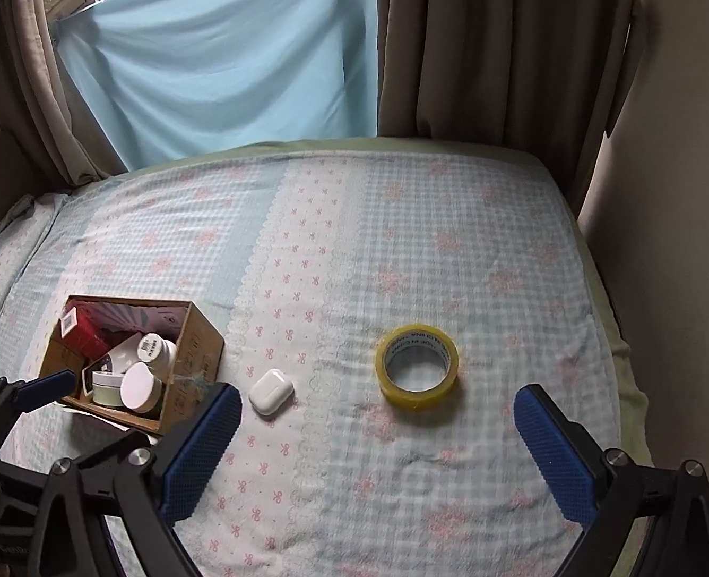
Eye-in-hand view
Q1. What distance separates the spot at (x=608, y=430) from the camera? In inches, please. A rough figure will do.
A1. 11

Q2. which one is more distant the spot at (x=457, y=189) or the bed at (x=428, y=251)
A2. spot at (x=457, y=189)

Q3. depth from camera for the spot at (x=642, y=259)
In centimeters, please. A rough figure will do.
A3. 47

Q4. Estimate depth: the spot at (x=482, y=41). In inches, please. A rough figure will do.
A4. 20

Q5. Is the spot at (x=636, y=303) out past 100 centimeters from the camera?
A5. no

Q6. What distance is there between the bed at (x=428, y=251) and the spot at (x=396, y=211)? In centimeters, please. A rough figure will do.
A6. 11

